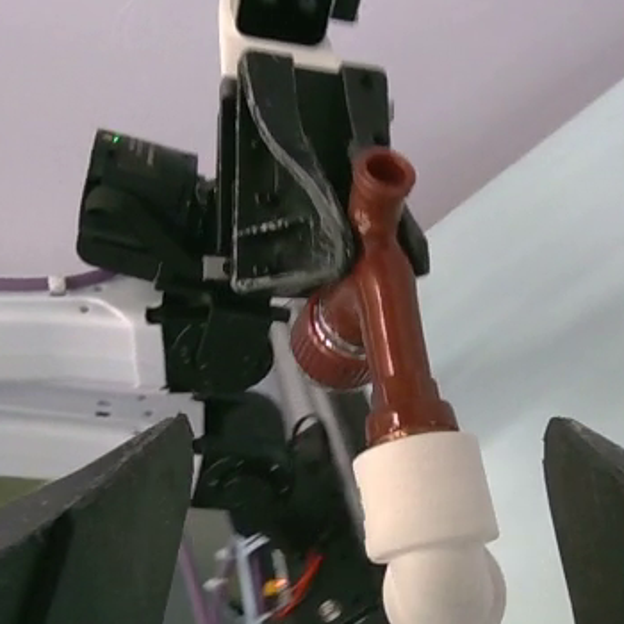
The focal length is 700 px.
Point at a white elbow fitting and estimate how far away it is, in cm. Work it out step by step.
Location: (423, 484)
Endpoints: (369, 557), (496, 536)
Size in the image = sqrt((496 - 369)**2 + (557 - 536)**2) = 129 px
Actual size ~ 3.5 cm
Depth = focal length * actual size / size in the image = 700 * 3.5 / 129 = 19.0 cm
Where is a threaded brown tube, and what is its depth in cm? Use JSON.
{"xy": [371, 344], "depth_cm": 21.3}
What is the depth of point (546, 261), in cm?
61.2
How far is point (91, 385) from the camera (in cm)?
45.4
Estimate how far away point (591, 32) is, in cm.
70.3
